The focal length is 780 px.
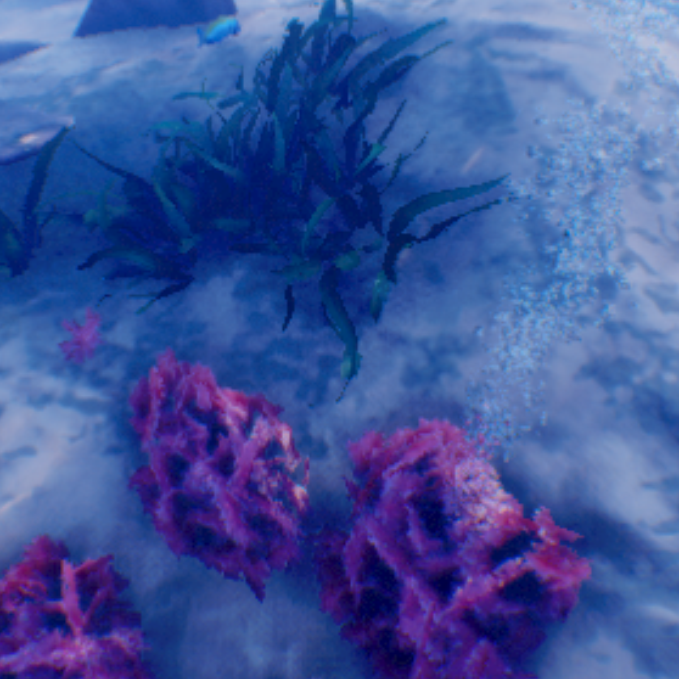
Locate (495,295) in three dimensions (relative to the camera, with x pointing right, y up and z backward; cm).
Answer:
(103, 33, -528)

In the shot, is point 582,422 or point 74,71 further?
point 74,71

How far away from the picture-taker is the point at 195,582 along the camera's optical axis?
4616mm

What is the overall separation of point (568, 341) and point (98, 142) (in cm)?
437

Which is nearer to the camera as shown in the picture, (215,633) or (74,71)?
(215,633)

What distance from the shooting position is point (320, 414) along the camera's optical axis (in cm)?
505

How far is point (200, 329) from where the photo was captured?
5470 mm

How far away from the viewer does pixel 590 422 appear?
15.9ft

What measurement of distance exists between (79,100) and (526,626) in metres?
5.84

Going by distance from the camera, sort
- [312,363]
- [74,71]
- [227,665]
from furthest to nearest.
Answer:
[74,71]
[312,363]
[227,665]

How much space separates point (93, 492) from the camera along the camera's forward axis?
4871 mm

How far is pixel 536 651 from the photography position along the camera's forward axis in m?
4.31

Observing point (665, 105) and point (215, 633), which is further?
point (665, 105)

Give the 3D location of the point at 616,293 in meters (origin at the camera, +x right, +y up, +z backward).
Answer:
(1.80, 0.34, -5.22)

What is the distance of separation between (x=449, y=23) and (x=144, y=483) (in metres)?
4.48

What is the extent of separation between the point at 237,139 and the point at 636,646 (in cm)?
415

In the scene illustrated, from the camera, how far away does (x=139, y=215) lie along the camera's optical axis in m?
5.73

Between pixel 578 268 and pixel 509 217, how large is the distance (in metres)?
0.57

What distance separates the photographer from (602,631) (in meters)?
4.29

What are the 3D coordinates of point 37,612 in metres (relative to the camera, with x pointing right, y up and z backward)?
(-1.55, -1.35, -4.17)

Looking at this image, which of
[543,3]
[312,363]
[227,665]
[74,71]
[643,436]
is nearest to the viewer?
[227,665]

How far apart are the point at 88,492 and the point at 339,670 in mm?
1774

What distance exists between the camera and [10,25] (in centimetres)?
985
